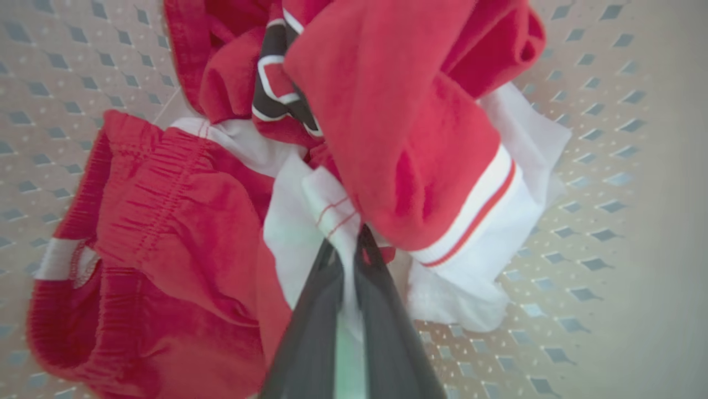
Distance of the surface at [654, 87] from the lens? about 93mm
